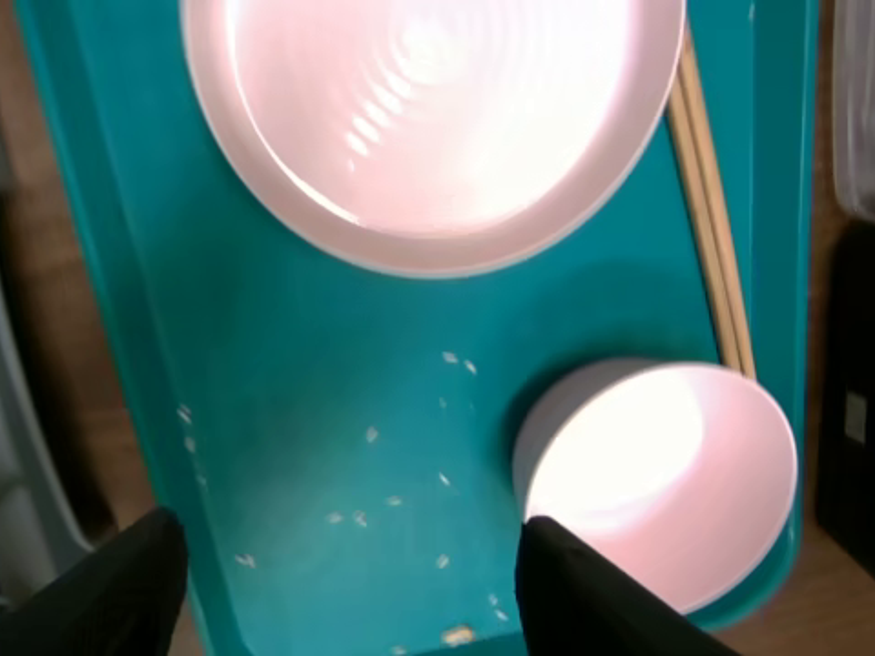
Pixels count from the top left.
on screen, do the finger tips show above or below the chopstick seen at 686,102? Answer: Below.
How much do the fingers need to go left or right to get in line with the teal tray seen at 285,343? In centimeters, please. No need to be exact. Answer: Left by 3 cm.
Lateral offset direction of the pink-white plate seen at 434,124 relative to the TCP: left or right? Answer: Right.
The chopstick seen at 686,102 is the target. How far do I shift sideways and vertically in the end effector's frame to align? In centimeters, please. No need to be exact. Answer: Right by 14 cm, then up by 5 cm.
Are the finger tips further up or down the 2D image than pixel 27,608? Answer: Up.
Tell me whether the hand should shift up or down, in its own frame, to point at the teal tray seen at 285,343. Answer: Down.
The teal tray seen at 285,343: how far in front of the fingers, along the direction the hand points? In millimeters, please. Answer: 159 mm.
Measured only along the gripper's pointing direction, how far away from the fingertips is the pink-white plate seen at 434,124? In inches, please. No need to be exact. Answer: 7 in.
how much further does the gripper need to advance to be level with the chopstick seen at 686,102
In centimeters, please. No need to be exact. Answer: 19 cm.
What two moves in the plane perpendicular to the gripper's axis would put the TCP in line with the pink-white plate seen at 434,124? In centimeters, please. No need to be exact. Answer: Right by 3 cm, then up by 4 cm.
